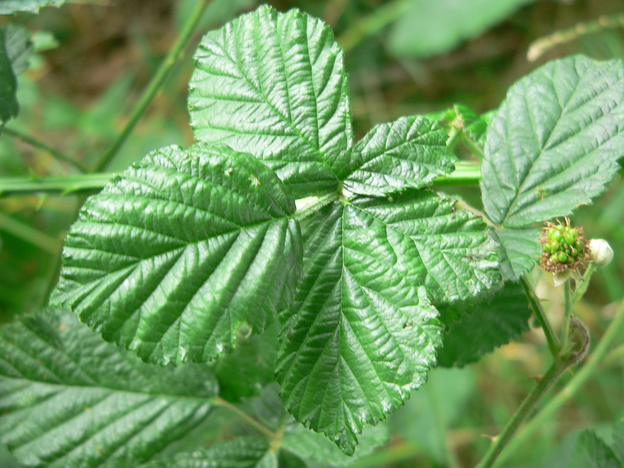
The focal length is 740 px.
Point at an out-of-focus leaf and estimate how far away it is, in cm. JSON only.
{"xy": [483, 325], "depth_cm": 19.2}
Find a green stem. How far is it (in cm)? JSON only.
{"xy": [541, 318], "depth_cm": 16.8}
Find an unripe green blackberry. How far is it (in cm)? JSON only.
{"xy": [562, 247], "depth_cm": 16.6}
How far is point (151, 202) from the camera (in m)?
0.150
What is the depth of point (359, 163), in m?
0.165
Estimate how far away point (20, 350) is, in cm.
20.2
